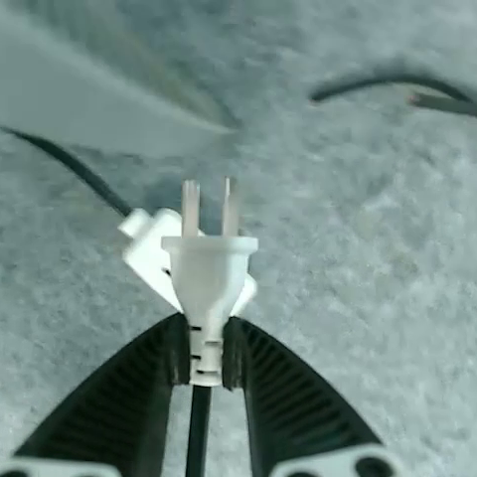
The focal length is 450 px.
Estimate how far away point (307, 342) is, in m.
0.208
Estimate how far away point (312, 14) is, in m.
0.184
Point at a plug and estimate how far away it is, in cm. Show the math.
Position in the image: (210, 265)
Edges: (174, 288), (247, 274)
Span in the image = √((247 - 174)² + (288 - 274)²) = 74 px
Real span ≈ 2.1 cm
Distance from the camera = focal length · real span / span in the image = 450 · 2.1 / 74 = 12.8 cm
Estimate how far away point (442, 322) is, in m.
0.214
